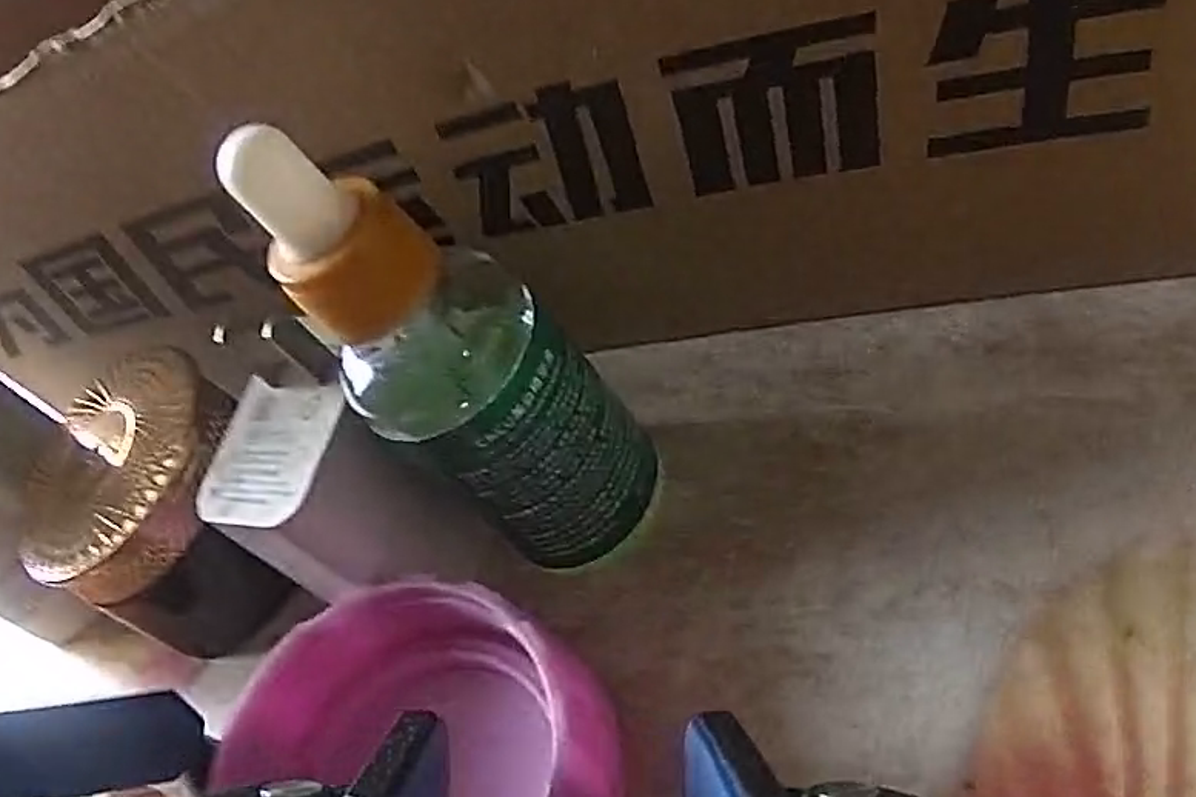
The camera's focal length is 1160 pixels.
If the green dropper bottle at (x=451, y=359) tows the gold lid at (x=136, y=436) behind it, which way is the pair heading in the image, right or left? Answer: right
From the camera's view, is it untrue that the gold lid is not to the right of the green dropper bottle at (x=451, y=359)? Answer: no
